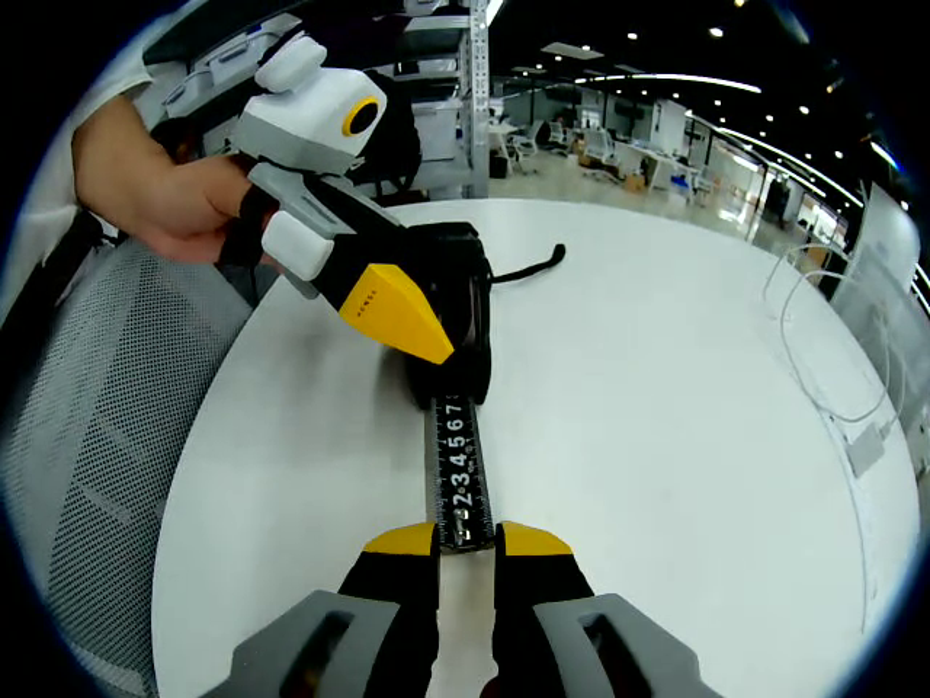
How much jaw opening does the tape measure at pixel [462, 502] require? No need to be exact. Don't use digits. Two centimetres.
